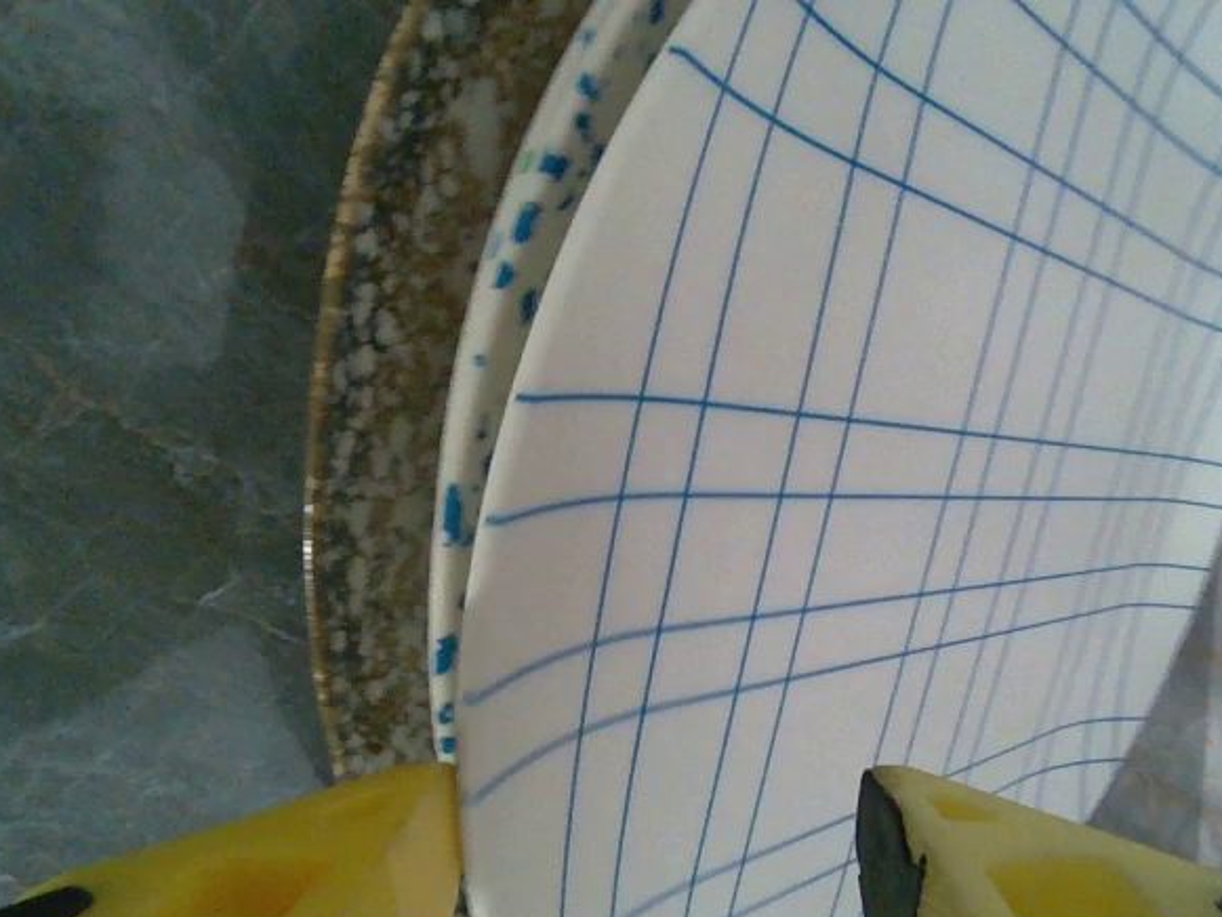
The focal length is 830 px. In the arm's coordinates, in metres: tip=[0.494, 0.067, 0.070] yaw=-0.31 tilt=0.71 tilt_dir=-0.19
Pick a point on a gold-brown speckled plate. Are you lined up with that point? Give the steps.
Gold-brown speckled plate: at (465, 68)
Where the gripper would land if lowered straight down: (548, 717)
Offset right in the picture ≈ 0.003 m
Offset up in the picture ≈ 0.080 m
Picture right, in the arm's axes = (cos(yaw), sin(yaw)) = (cos(-0.31), sin(-0.31)) = (0.952, -0.305)
Picture up, in the arm's axes = (-sin(yaw), cos(yaw)) = (0.305, 0.952)
Move = offset right × picture right + offset up × picture up = 0.003 × (0.952, -0.305) + 0.080 × (0.305, 0.952) = (0.027, 0.075) m
Goal = tip + move = (0.494, 0.067) + (0.027, 0.075) = (0.521, 0.142) m
Length of the move = √(0.027² + 0.075²) = 0.080 m
Lined up (within 0.02 m)? 0.080 ≥ 0.02, so no
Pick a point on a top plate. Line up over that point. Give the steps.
Top plate: at (897, 362)
Where the gripper would land if lowered straight down: (548, 717)
Offset right in the picture ≈ 0.076 m
Offset up in the picture ≈ 0.036 m
Picture right, in the arm's axes = (cos(yaw), sin(yaw)) = (cos(-0.31), sin(-0.31)) = (0.952, -0.305)
Picture up, in the arm's axes = (-sin(yaw), cos(yaw)) = (0.305, 0.952)
Move = offset right × picture right + offset up × picture up = 0.076 × (0.952, -0.305) + 0.036 × (0.305, 0.952) = (0.083, 0.011) m
Goal = tip + move = (0.494, 0.067) + (0.083, 0.011) = (0.577, 0.078) m
Length of the move = √(0.083² + 0.011²) = 0.084 m
Lined up to begin with (within 0.02 m)? 0.084 ≥ 0.02, so no
